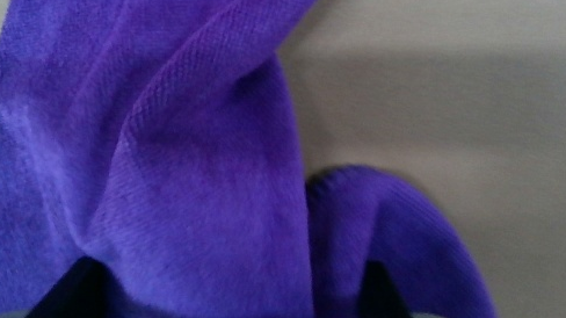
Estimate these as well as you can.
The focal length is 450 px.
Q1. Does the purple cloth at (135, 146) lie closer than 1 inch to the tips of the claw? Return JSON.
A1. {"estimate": false}

